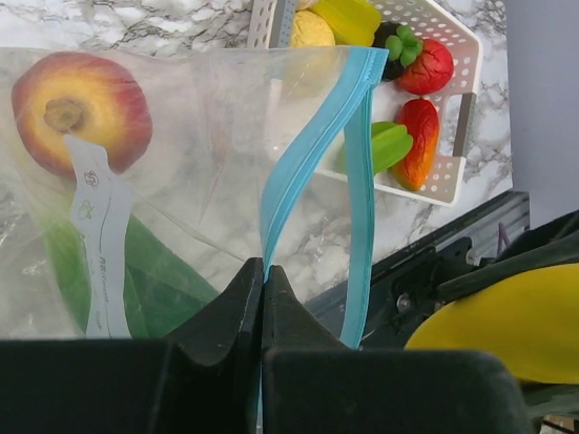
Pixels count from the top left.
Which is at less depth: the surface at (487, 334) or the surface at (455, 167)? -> the surface at (487, 334)
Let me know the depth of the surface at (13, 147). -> about 29.2 cm
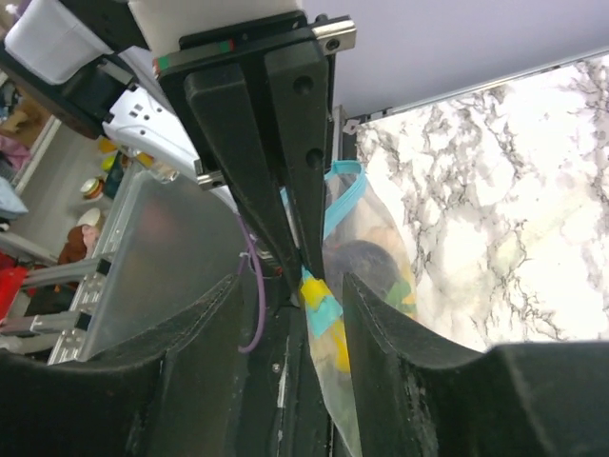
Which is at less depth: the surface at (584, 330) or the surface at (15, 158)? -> the surface at (584, 330)
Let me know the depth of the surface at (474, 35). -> about 56.9 cm
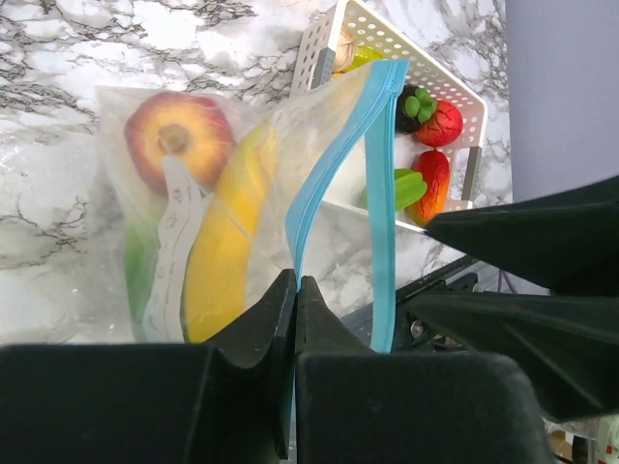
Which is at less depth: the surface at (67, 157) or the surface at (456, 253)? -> the surface at (67, 157)
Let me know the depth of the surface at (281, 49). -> about 42.7 cm
